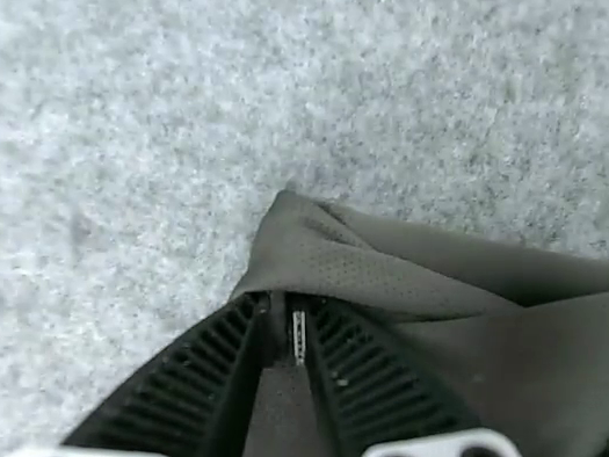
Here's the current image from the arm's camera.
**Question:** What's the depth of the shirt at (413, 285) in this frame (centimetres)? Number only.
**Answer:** 12.6

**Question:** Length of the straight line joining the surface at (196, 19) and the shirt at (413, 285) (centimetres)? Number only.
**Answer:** 9.0

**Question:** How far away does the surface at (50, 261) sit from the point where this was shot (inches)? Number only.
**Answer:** 5.8

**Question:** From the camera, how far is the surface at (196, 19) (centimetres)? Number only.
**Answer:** 14.1

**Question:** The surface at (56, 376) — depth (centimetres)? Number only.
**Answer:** 15.5

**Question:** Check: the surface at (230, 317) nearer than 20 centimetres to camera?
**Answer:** Yes.

